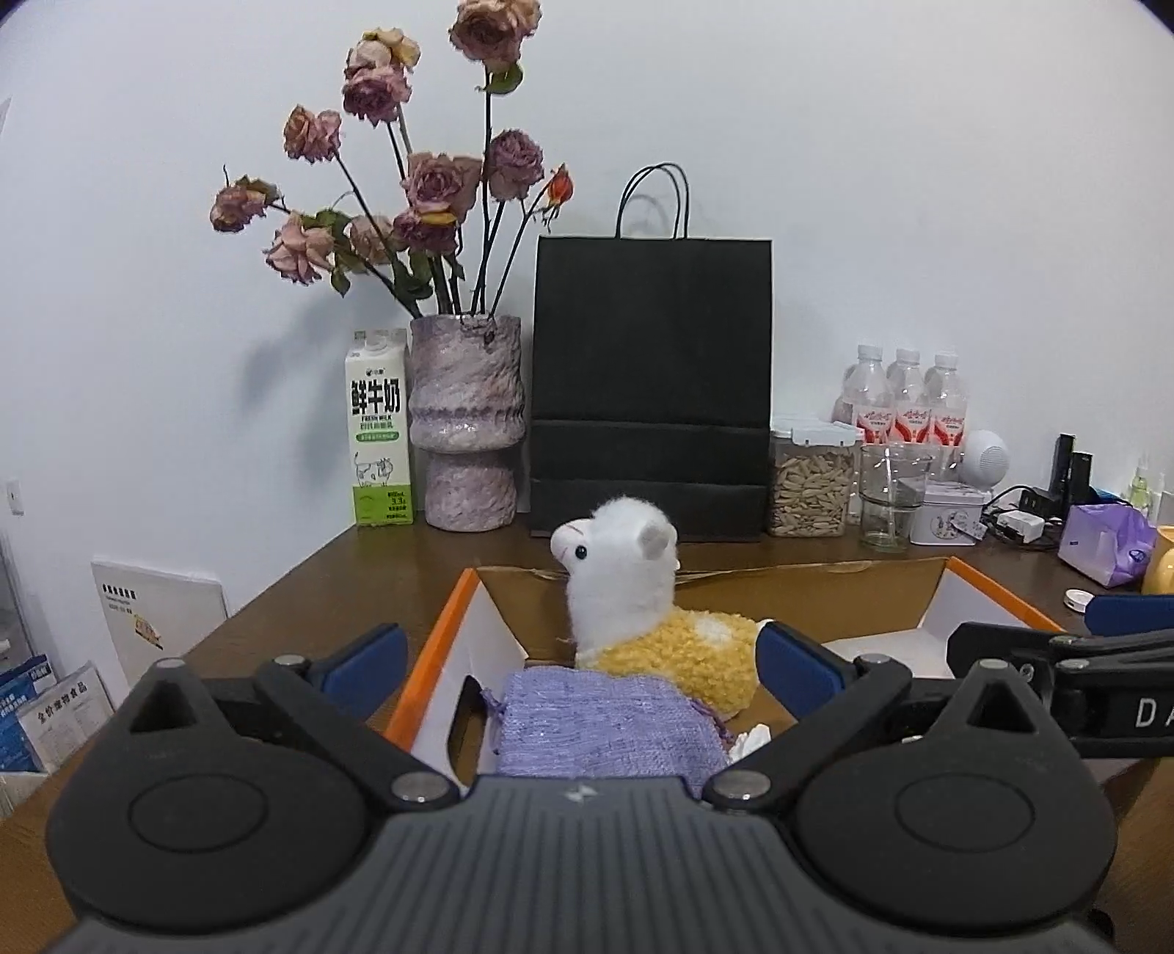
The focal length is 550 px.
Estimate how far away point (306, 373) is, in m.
0.70
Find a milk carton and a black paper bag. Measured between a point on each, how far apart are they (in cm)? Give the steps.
Milk carton: pixel (376, 389), depth ~ 59.8 cm
Black paper bag: pixel (650, 389), depth ~ 56.5 cm
Offset across the image ~ 31.0 cm
Depth offset = 59.8 - 56.5 = 3.3 cm
Total distance = sqrt(offset across the image**2 + depth offset**2) = sqrt(31.0**2 + 3.3**2) = 31.2 cm
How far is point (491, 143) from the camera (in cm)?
44.6
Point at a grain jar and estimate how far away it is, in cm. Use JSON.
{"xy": [813, 455], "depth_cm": 56.8}
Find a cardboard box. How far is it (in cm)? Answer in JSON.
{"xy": [503, 621], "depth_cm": 33.1}
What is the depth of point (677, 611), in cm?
29.2
